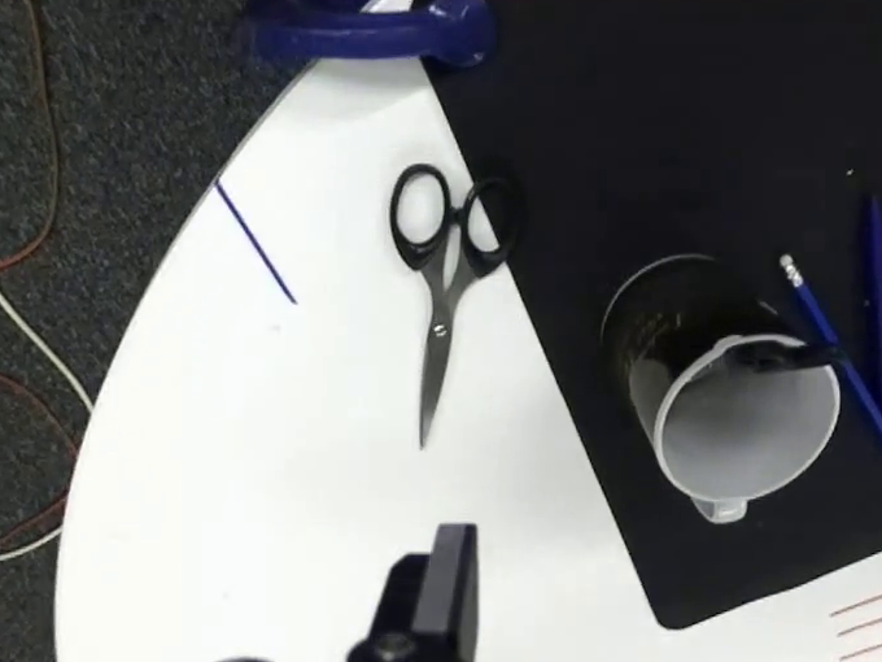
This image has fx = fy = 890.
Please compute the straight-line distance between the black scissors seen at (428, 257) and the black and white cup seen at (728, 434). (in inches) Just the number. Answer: 6.9
